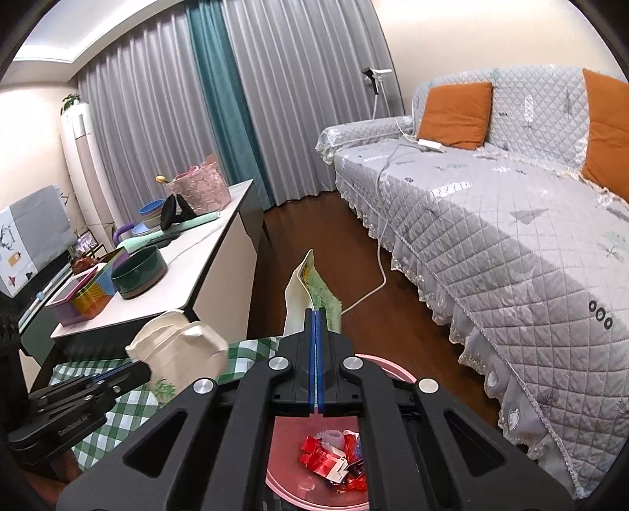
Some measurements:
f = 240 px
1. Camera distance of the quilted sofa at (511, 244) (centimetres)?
around 28.6 centimetres
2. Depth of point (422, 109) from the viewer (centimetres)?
around 131.4 centimetres
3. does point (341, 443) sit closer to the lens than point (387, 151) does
yes
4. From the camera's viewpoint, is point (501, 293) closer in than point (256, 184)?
yes
